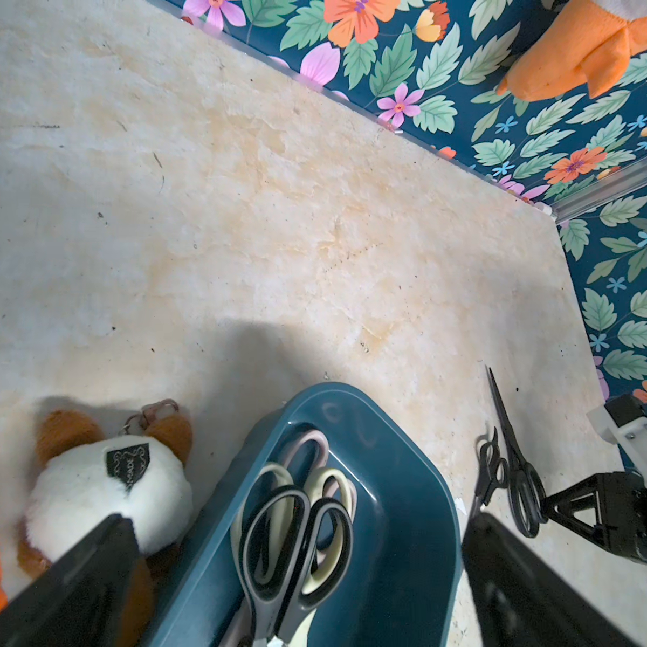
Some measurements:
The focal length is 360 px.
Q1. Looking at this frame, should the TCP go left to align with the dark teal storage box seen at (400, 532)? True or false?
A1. false

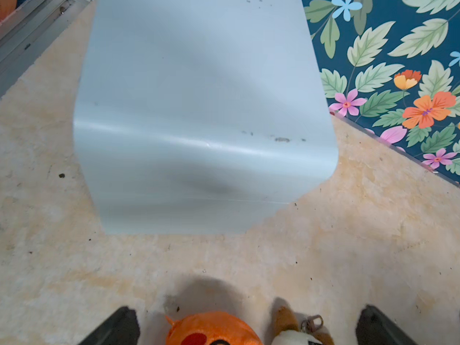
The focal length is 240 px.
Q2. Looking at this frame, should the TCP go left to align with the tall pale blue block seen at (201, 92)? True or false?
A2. true

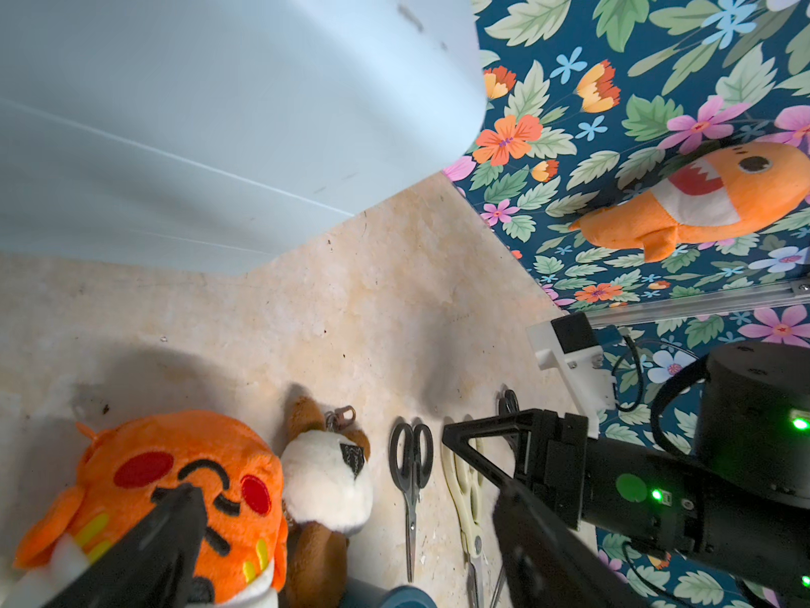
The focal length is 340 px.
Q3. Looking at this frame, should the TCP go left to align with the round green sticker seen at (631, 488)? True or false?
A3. false

